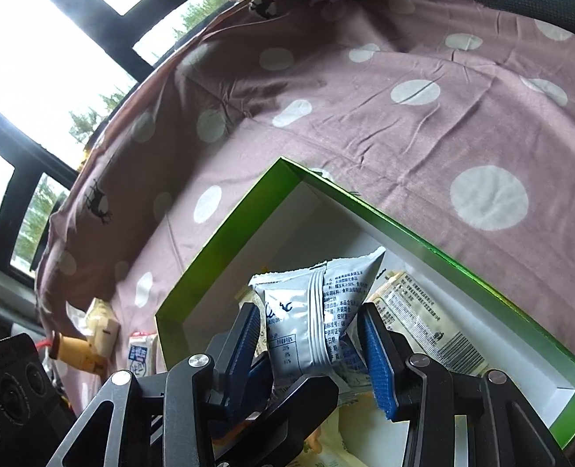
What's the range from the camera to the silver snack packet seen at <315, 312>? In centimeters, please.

10.3

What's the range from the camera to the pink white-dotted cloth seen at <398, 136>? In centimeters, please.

25.9

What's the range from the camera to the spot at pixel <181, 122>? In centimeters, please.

50.4

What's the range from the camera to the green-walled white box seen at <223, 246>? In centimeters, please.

24.3

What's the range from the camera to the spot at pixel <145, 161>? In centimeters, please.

51.7

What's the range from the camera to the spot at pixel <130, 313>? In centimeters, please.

42.8

